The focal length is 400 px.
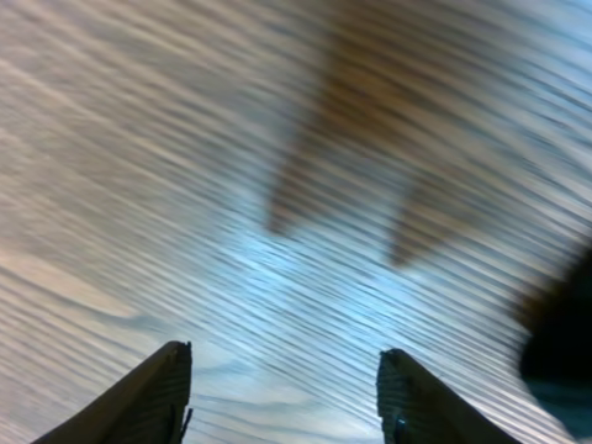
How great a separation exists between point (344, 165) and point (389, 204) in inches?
0.61

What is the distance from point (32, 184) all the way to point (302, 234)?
9.3 centimetres

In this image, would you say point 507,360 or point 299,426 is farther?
point 299,426

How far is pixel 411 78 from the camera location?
0.092 m

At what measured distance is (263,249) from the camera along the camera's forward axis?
12.1 centimetres

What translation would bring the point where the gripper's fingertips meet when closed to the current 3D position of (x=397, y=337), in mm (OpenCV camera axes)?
(34, 1, 28)

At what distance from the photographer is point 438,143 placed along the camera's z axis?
3.80 inches

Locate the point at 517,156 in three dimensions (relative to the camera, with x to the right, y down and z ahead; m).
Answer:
(0.051, -0.015, 0.094)

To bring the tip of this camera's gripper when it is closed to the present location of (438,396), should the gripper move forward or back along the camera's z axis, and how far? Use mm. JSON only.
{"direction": "back", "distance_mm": 27}

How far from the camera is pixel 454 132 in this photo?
0.311 feet

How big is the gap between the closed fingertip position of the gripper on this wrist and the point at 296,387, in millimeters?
54

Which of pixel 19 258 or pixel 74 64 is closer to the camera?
pixel 74 64

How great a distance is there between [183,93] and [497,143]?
8.0 cm

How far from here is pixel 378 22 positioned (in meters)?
0.089

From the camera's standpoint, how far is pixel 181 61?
4.04 inches

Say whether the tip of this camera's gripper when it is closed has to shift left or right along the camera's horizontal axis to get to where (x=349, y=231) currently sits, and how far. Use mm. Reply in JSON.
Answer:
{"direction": "right", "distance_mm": 18}

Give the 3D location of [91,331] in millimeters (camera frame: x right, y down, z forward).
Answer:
(-81, 44, 157)

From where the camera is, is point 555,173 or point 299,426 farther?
point 299,426

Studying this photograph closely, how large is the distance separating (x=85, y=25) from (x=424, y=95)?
3.53 inches

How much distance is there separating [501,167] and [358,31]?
0.151ft

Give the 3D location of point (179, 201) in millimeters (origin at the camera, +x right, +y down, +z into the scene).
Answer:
(-35, -6, 121)

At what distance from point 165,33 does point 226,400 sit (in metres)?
0.129

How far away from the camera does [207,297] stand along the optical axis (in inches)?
5.29

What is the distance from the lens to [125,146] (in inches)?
4.61

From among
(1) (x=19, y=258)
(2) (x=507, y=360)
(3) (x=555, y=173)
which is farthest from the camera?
(1) (x=19, y=258)

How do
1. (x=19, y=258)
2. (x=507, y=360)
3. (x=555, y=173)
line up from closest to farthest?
(x=555, y=173), (x=507, y=360), (x=19, y=258)

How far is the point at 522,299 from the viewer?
0.108 m
